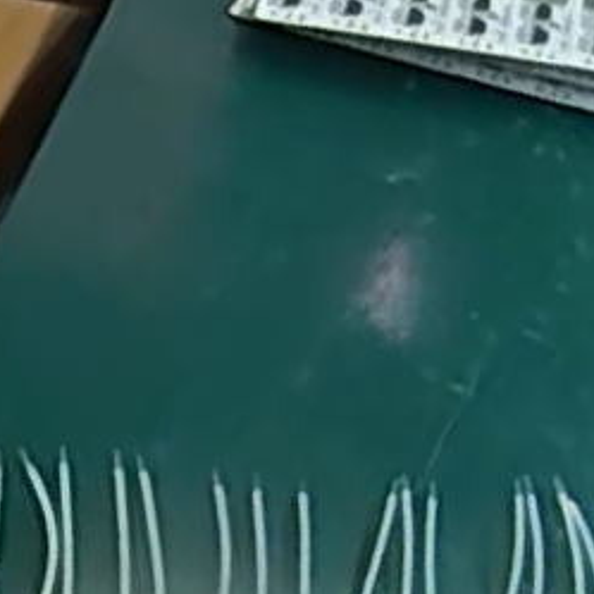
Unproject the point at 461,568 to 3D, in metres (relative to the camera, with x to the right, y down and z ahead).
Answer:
(0.035, 0.058, 0.335)

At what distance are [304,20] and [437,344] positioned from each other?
0.121m

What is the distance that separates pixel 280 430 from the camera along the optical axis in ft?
1.154

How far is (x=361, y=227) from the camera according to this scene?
1.343 feet

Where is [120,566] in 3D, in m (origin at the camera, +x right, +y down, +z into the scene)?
(-0.036, 0.055, 0.326)

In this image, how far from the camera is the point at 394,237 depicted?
409mm

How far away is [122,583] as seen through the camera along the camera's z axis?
0.325 meters

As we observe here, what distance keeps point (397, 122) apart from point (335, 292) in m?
0.072

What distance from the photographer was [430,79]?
0.455 m

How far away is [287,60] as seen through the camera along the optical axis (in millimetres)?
462

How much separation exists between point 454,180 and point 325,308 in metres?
0.064

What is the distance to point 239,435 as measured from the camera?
350 millimetres

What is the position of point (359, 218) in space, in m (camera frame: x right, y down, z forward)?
(0.016, -0.021, 0.412)

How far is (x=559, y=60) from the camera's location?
0.449 meters

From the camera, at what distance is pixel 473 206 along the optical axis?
1.374 ft

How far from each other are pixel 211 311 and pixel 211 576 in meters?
0.081

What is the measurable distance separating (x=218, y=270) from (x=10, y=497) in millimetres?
93
